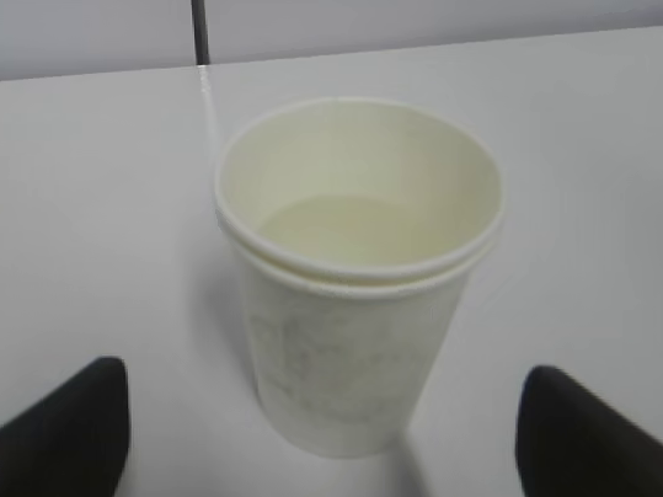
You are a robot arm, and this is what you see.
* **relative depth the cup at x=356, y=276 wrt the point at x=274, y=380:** -44 millimetres.
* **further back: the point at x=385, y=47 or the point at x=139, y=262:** The point at x=385, y=47.
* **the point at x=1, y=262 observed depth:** 233 millimetres.
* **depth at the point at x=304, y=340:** 139 millimetres.
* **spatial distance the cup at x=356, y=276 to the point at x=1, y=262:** 174 millimetres.
